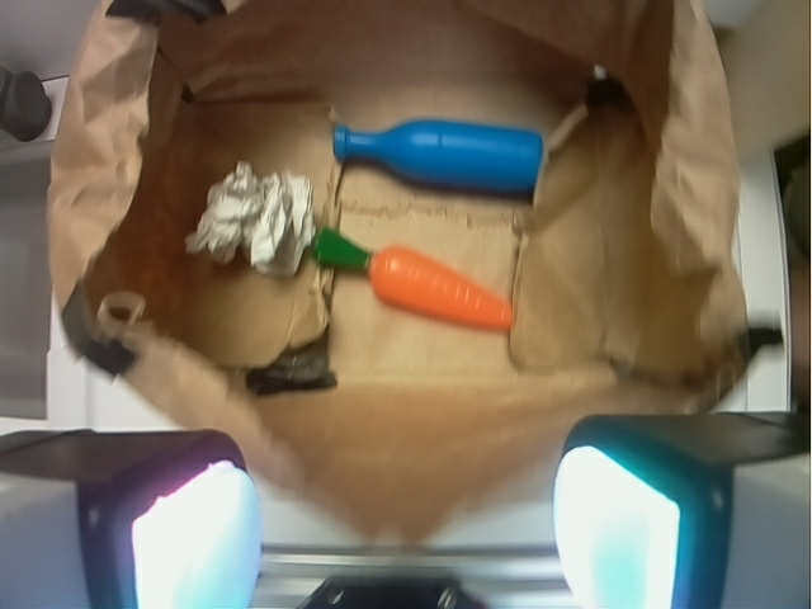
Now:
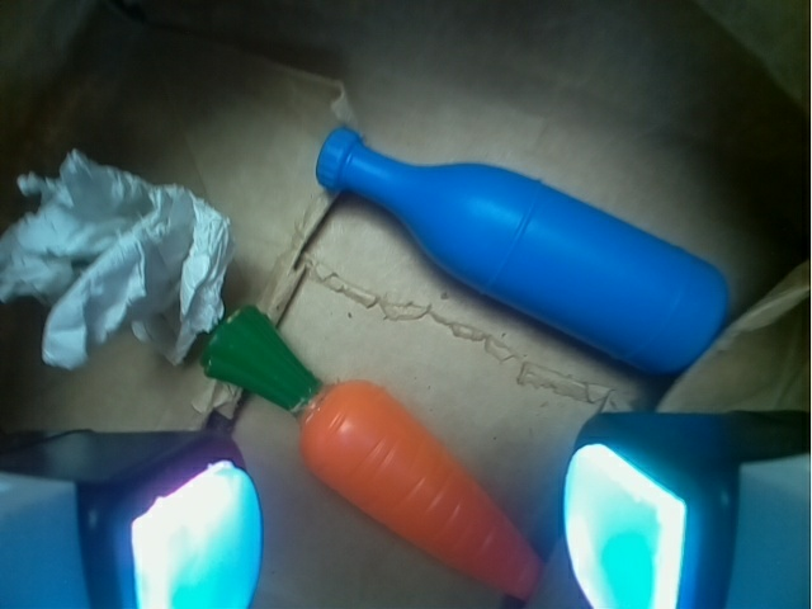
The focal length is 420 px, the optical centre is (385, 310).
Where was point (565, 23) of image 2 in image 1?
[427, 39]
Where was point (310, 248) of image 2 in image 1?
[338, 193]
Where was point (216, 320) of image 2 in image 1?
[312, 236]
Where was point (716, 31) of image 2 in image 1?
[496, 21]
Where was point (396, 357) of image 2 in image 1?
[402, 234]
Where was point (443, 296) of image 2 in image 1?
[415, 195]
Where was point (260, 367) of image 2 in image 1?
[342, 251]
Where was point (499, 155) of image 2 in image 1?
[417, 115]
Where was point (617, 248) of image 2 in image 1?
[485, 137]
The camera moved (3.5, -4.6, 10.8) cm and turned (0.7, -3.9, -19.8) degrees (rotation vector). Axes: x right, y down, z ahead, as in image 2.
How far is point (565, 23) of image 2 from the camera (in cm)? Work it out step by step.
Same point in image 1: (427, 39)
Lens distortion: too large to triangulate
Depth ≈ 10.8 cm
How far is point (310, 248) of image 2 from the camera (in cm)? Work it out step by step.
Same point in image 1: (338, 193)
Lens distortion: small
With the camera's turn undone = (338, 193) rotated by (-0.7, 3.9, 19.8) degrees = (408, 195)
Parallax in x = 408 − 310 = 98 px
Pixels from centre = 408 − 385 = 23 px
Depth = (focal length × move right − pixels from centre × move ahead) ÷ parallax = (420 × 3.5 − 23 × 10.8) ÷ 98 = (1470 − 248.4) ÷ 98 = 1221.6 ÷ 98 = 12.5 cm
